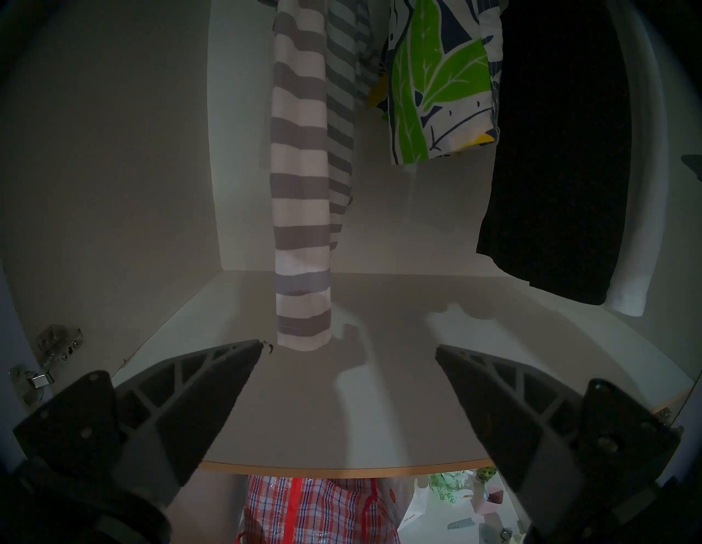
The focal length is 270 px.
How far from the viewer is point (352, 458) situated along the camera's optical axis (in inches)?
9.65

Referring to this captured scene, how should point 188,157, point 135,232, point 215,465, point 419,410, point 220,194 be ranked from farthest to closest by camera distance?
point 220,194 > point 188,157 > point 135,232 > point 419,410 > point 215,465

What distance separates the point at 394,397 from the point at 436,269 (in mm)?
458

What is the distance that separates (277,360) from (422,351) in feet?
0.727

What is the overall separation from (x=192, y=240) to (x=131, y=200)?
0.650ft

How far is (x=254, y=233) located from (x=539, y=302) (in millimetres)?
714

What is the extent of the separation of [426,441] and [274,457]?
0.157 m

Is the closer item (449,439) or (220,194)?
(449,439)

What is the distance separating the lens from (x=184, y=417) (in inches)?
2.55

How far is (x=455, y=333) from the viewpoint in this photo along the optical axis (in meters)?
0.462

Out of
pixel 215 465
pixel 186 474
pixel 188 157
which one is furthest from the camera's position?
pixel 188 157

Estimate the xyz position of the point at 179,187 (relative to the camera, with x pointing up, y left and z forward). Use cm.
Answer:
(16.1, 32.7, 48.2)

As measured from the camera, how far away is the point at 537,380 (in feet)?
0.223

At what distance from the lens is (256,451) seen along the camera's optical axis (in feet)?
0.808

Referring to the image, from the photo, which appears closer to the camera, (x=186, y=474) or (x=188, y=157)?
(x=186, y=474)

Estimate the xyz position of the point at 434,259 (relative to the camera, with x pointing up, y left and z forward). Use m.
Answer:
(0.029, -0.227, 0.700)

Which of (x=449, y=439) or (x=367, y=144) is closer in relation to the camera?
(x=449, y=439)

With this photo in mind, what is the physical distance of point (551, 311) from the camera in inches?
21.48

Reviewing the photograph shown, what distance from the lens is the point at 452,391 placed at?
1.087 ft

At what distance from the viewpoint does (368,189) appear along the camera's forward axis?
62.3cm

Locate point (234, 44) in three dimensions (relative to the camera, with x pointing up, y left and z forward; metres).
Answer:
(0.496, 0.251, 0.497)

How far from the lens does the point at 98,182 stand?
0.283 metres

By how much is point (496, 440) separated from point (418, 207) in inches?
24.55
